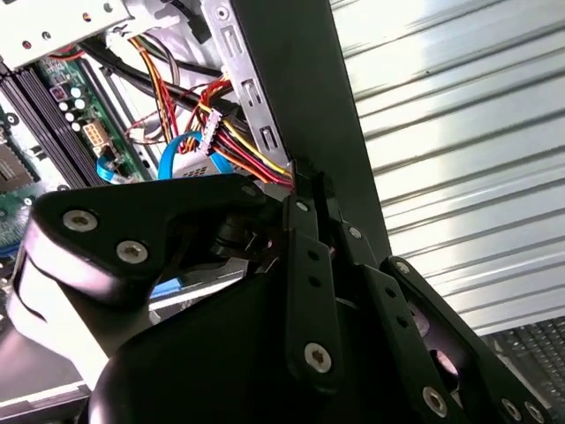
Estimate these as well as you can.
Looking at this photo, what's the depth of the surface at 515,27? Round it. Maybe 29 cm.
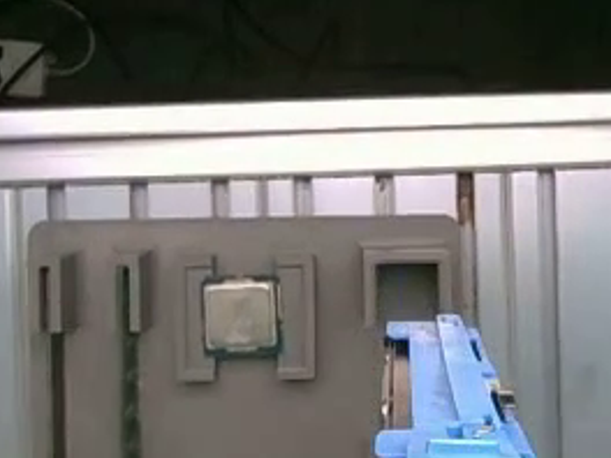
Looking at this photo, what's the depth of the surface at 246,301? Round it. Maybe 43 cm.
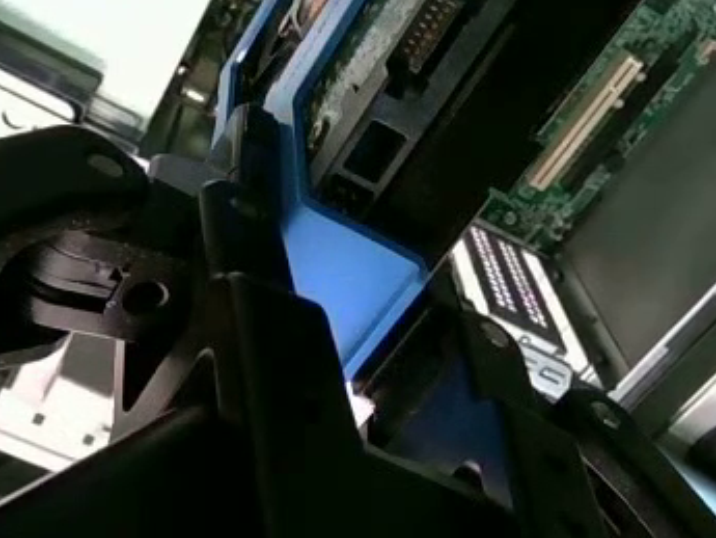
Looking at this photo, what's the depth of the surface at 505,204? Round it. Maybe 49 cm.
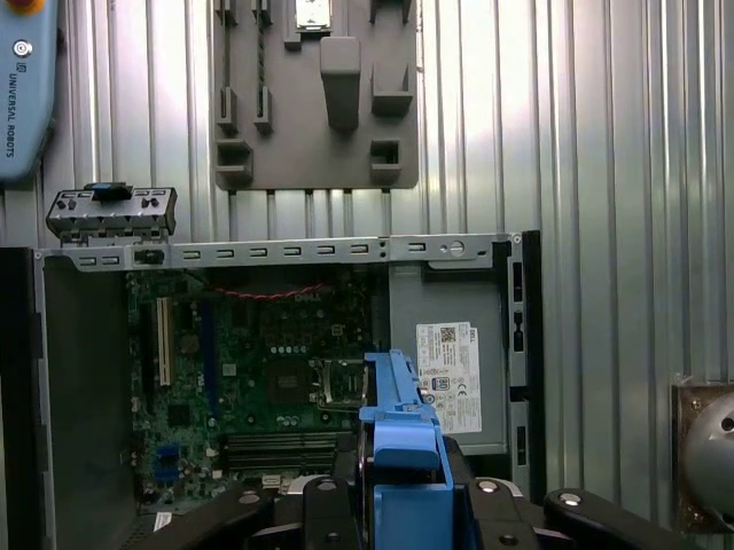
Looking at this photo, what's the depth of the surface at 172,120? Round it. Maybe 47 cm.
